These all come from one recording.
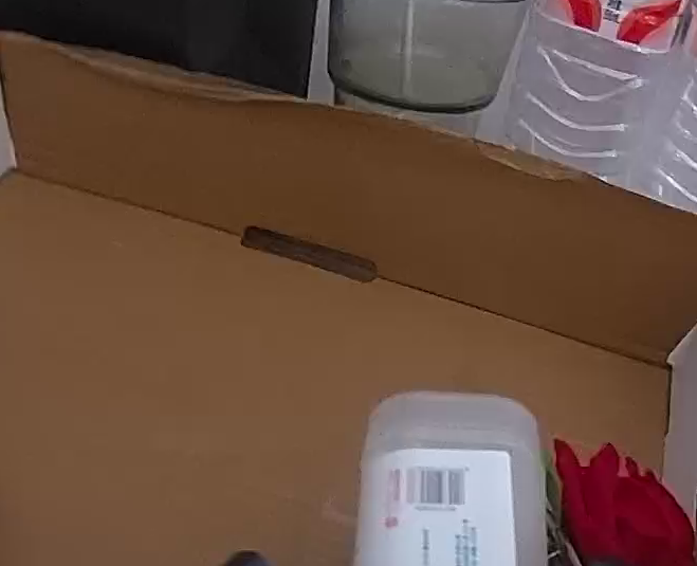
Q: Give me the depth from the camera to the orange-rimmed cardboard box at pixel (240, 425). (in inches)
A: 9.9
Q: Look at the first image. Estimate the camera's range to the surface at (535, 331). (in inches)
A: 11.8
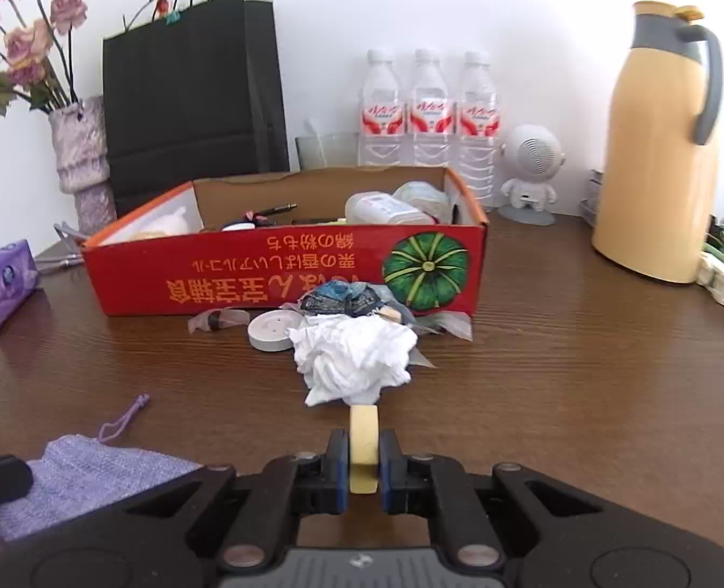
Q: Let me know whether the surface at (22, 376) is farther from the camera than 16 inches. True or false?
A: false
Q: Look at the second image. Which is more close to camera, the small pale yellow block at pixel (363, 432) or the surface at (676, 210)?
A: small pale yellow block at pixel (363, 432)
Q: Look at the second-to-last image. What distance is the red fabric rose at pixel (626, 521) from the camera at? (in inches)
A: 7.3
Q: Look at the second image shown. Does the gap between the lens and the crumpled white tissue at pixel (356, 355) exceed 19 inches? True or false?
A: false
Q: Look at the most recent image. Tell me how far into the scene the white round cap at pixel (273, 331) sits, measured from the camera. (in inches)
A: 10.3
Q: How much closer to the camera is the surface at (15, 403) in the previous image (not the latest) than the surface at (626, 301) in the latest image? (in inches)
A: 2.1
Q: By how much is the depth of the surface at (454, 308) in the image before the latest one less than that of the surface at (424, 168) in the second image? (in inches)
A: 5.5
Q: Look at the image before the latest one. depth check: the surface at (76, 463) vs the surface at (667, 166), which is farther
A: surface at (667, 166)
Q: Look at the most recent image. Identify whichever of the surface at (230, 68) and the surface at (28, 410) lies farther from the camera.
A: surface at (230, 68)
